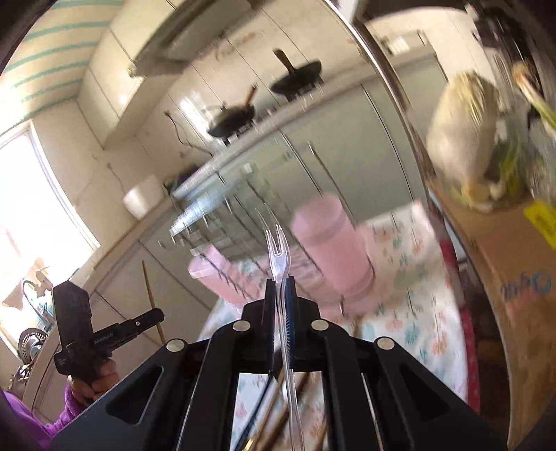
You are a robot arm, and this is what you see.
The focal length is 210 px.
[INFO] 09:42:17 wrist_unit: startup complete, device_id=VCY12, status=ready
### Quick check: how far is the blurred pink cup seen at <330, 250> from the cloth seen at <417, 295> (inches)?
5.8

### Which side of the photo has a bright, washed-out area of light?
The left side has a bright, washed-out area of light.

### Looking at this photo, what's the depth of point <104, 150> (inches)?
50.2

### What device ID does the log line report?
The log line reports the device ID VCY12.

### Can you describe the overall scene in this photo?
This is a tilted view of a kitchen, with pans hanging on a tiled wall, a wire rack and pink containers on a patterned surface. Black gripper jaws reach in from the bottom around a fork, and a person's hand holds another black device at the left. A large pale leafy vegetable stands on a wooden surface at the right.

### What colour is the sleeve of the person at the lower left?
The sleeve is bright purple or magenta.

